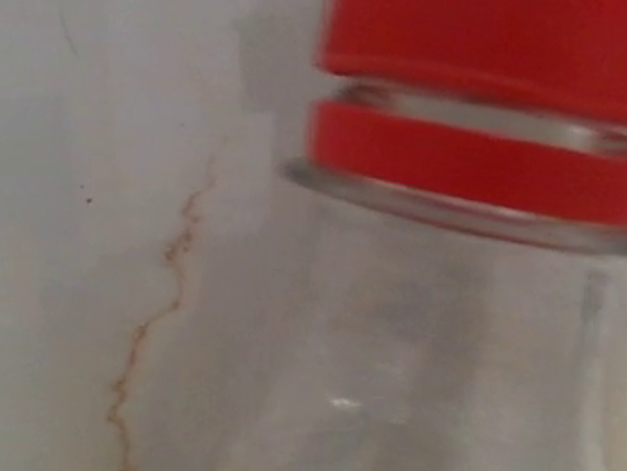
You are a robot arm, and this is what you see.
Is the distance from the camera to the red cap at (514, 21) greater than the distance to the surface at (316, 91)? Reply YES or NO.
NO
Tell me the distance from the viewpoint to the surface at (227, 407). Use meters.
The surface at (227, 407) sits about 0.09 meters away.
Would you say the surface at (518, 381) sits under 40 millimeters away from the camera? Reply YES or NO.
NO
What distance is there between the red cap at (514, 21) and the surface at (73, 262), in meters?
Somewhere around 0.06 meters.
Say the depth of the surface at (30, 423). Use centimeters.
Its depth is about 10 centimeters.
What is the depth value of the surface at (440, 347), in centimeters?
It's 8 centimeters away.
